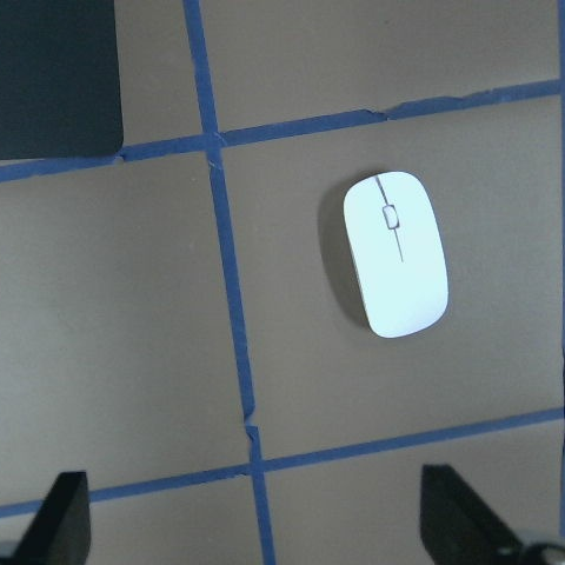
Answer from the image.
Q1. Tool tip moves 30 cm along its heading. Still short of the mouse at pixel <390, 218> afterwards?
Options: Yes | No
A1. No

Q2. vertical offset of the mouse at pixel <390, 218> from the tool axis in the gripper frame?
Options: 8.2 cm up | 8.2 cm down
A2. 8.2 cm up

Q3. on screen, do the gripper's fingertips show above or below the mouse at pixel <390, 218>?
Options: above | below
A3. below

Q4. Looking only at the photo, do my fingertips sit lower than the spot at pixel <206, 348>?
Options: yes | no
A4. yes

